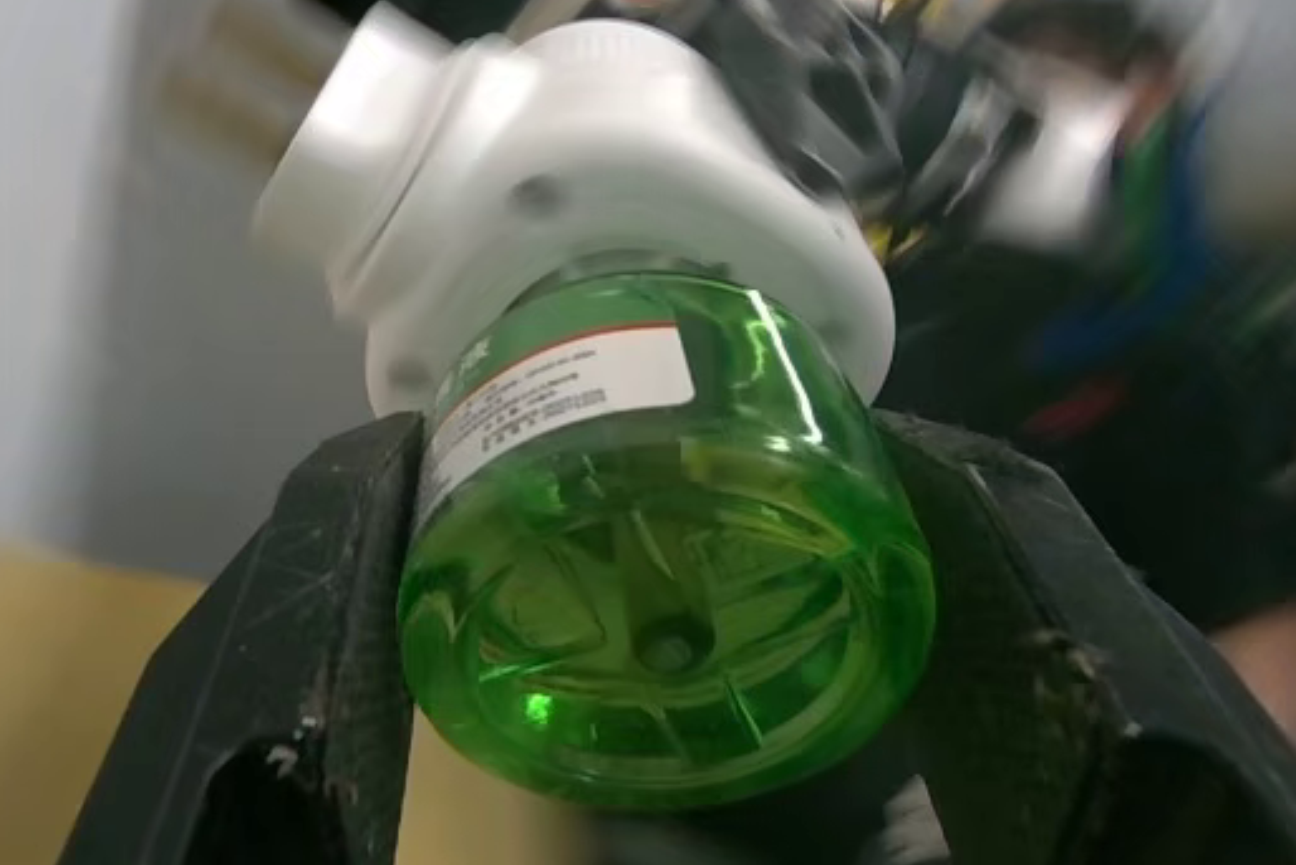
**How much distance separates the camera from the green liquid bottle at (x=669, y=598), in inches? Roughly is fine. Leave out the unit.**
3

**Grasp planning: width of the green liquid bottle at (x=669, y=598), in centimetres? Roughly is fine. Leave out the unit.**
4

